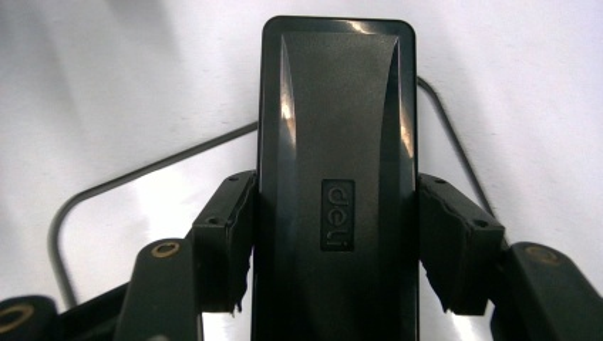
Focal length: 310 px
If you measured straight from point 255,245 to the black eraser seen at 336,171 with a ruler, what would you get, in m? Roughly is fine. roughly 0.03 metres
Ranking the black eraser seen at 336,171 and point 563,171 by distance from the camera, which comes out farther? point 563,171
Range to point 204,185, in m? Roughly is fine. roughly 0.12 metres
Of point 300,171 and point 415,27, which has the smaller depth? point 300,171
Tell me if point 255,245 is nearer to the camera than 0.1 metres. yes
How much distance separates the camera from point 448,31, in m? Roughly is fine. roughly 0.14 metres
